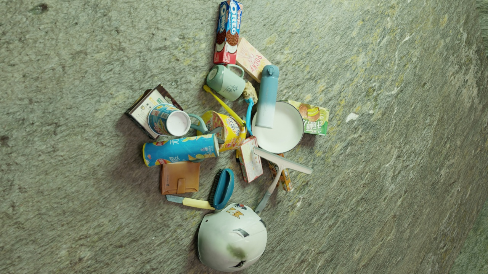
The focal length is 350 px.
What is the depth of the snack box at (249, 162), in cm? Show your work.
Edge pixels: (244, 140), (253, 180)
Real size across the view ≈ 14.7 cm
Size in pixels = √((253 − 244)² + (180 − 140)²) = 41 px
Distance = focal length × real size / size in pixels = 350 × 14.7 / 41 = 125.5 cm
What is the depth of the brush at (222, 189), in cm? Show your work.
Edge pixels: (228, 168), (215, 209)
Real size across the view ≈ 14.5 cm
Size in pixels = √((228 − 215)² + (209 − 168)²) = 43 px
Distance = focal length × real size / size in pixels = 350 × 14.5 / 43 = 118.0 cm
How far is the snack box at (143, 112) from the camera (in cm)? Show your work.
Edge pixels: (170, 94), (138, 126)
Real size across the view ≈ 13.3 cm
Size in pixels = √((170 − 138)² + (126 − 94)²) = 45 px
Distance = focal length × real size / size in pixels = 350 × 13.3 / 45 = 103.4 cm
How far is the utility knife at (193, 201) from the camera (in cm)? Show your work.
Edge pixels: (167, 199), (214, 207)
Real size across the view ≈ 15.7 cm
Size in pixels = √((214 − 167)² + (207 − 199)²) = 48 px
Distance = focal length × real size / size in pixels = 350 × 15.7 / 48 = 114.5 cm
